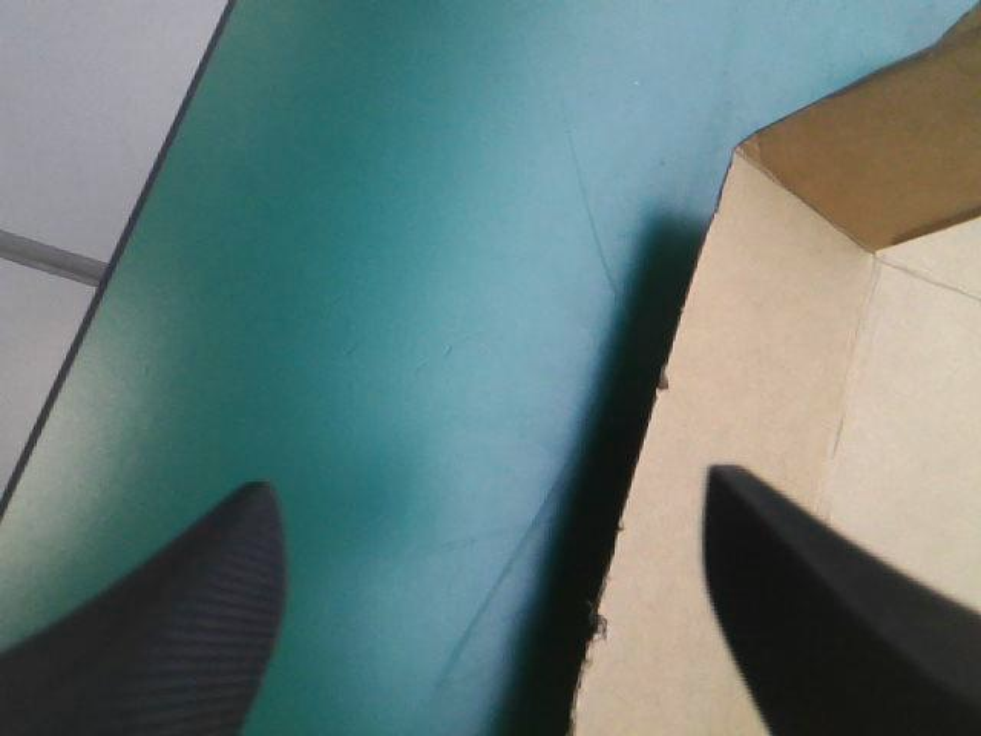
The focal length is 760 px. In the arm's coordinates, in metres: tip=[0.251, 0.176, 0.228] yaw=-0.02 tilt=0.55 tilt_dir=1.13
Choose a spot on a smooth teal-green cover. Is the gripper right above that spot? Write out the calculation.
Smooth teal-green cover: at (410, 200)
Going straight down, the gripper lands at: (382, 479)
Error right in the image ≈ 0.011 m
Error up in the image ≈ 0.103 m
Image right, in the arm's axes = (cos(yaw), sin(yaw)) = (cos(-0.02), sin(-0.02)) = (1.000, -0.020)
Image up, in the arm's axes = (-sin(yaw), cos(yaw)) = (0.020, 1.000)
Move = error right * image right + error up * image up = 0.011 * (1.000, -0.020) + 0.103 * (0.020, 1.000) = (0.013, 0.103) m
New position = tip + move = (0.251, 0.176) + (0.013, 0.103) = (0.264, 0.279) m
Distance to move = sqrt(0.013^2 + 0.103^2) = 0.104 m
Lined up (within 0.02 m)? 0.104 >= 0.02, so no
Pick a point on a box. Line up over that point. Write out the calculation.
Box: at (825, 361)
Going straight down, the gripper lands at: (382, 479)
Error right in the image ≈ 0.182 m
Error up in the image ≈ 0.042 m
Image right, in the arm's axes = (cos(yaw), sin(yaw)) = (cos(-0.02), sin(-0.02)) = (1.000, -0.020)
Image up, in the arm's axes = (-sin(yaw), cos(yaw)) = (0.020, 1.000)
Move = error right * image right + error up * image up = 0.182 * (1.000, -0.020) + 0.042 * (0.020, 1.000) = (0.183, 0.038) m
New position = tip + move = (0.251, 0.176) + (0.183, 0.038) = (0.434, 0.214) m
Distance to move = sqrt(0.183^2 + 0.038^2) = 0.187 m
Lined up already (within 0.02 m)? 0.187 >= 0.02, so no
